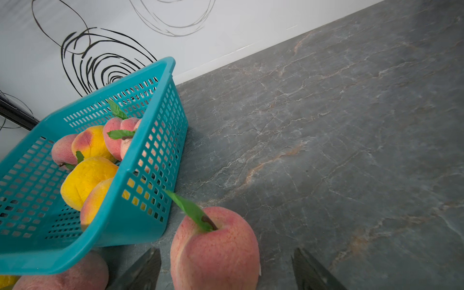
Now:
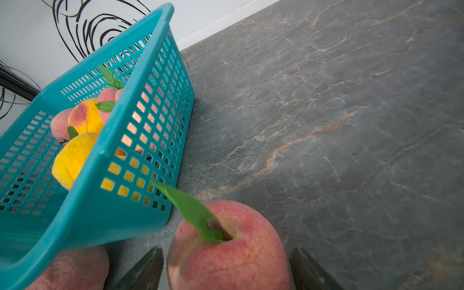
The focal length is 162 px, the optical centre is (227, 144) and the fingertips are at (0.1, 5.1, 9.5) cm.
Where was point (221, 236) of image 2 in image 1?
[211, 227]
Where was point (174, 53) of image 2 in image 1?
[173, 93]
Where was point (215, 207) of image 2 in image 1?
[207, 210]
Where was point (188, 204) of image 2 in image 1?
[189, 205]
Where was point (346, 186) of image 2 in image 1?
[301, 194]
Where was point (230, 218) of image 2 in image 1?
[217, 216]
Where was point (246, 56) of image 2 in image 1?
[230, 94]
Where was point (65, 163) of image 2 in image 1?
[75, 182]
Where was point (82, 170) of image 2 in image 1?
[114, 181]
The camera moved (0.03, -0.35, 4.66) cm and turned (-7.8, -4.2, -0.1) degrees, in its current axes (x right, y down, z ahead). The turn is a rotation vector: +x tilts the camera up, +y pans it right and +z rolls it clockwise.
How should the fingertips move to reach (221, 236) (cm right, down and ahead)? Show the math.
Same point in image 1: (211, 227)
Lens distortion: small
Without the rotation = (211, 227) rotated by (7.8, 4.2, 0.1) degrees = (223, 201)
Shift in y = 201 - 236 = -35 px
Pixels from centre = 201 - 144 = 57 px
Depth = (focal length * move down - pixels from centre * move ahead) / shift = (162 * (-0.35) - 57 * 4.66) / (-35) = (-56.7 - 265.62) / (-35) = -322.32 / (-35) = 9.2 cm
Right of the camera: about -0.3 cm
Down from the camera: about 4.9 cm
Offset = (right, down, depth) - fingertips = (-0.3, 4.9, 9.2) - (0.1, 5.1, 9.5) = (-0.4, -0.2, -0.3) cm
Would the fingertips close on that exact spot? yes
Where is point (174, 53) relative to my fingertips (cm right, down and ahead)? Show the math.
Same point in image 1: (173, 93)
Lens distortion: small, but non-square pixels can throw off triangulation
Depth: about 20.1 cm
Right of the camera: about -6.5 cm
Down from the camera: about -10.5 cm
Offset = (right, down, depth) - fingertips = (-6.5, -10.5, 20.1) - (0.1, 5.1, 9.5) = (-6.6, -15.6, 10.6) cm
Would the fingertips close on that exact spot? no
